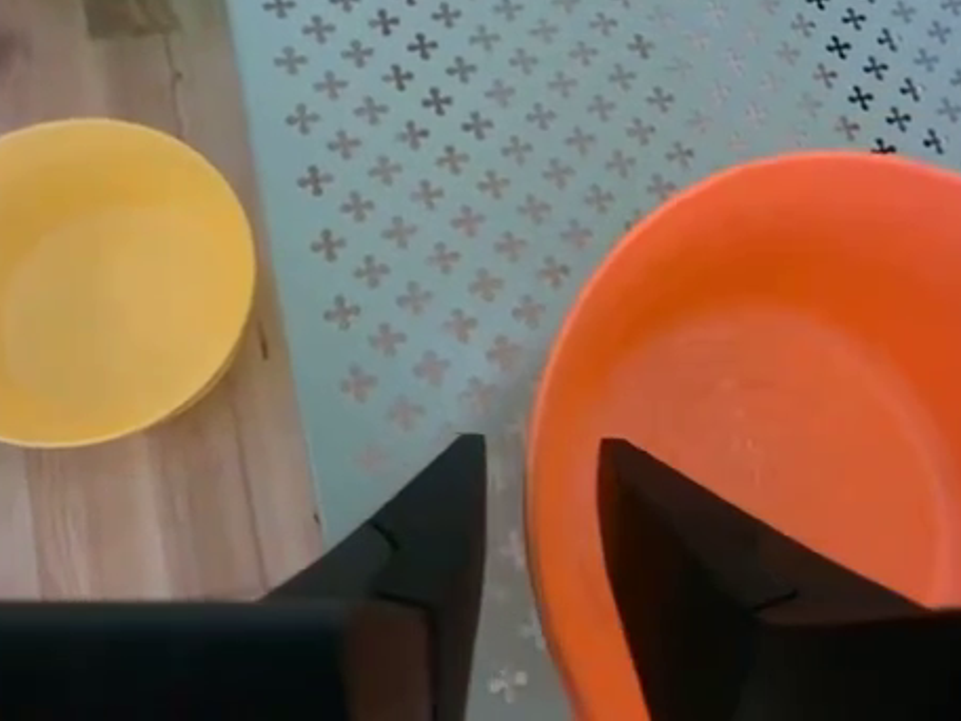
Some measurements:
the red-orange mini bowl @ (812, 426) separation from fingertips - 3 in
